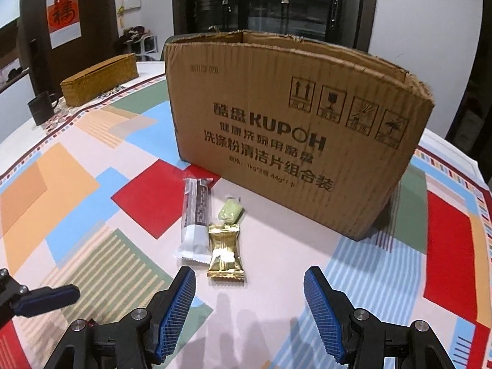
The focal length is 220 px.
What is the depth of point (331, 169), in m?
0.161
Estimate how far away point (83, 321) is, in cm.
6.2
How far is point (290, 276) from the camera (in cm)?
17.9
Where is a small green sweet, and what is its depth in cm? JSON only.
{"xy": [231, 211], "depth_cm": 21.1}
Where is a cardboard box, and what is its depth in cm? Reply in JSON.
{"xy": [315, 127], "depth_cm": 14.4}
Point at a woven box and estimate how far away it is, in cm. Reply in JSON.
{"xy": [88, 84], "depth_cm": 46.2}
